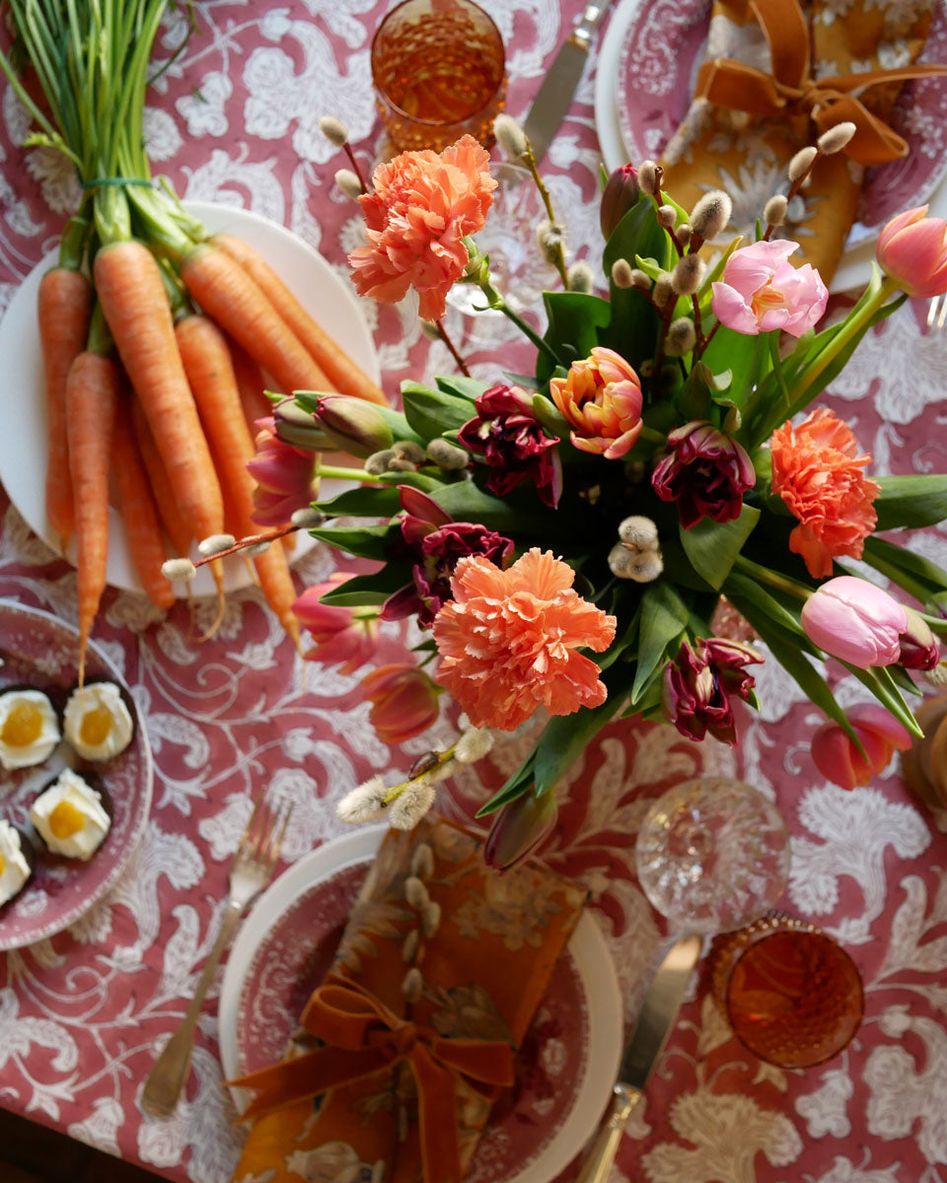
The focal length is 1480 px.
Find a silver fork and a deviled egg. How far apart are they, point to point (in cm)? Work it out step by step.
Silver fork: at (238, 898), depth ≈ 86.4 cm
Deviled egg: at (70, 816), depth ≈ 85.3 cm
Gap across the image ≈ 10.7 cm
Depth gap = 86.4 − 85.3 = 1.1 cm
Distance = √(gap across the image² + depth gap²) = √(10.7² + 1.1²) = 10.8 cm
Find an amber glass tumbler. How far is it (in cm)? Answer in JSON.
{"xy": [787, 990], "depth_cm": 84.4}
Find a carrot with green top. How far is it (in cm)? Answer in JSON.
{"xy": [161, 384], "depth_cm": 86.5}
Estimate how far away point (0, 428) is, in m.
0.872
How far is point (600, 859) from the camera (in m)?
0.861
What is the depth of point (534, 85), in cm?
88.7
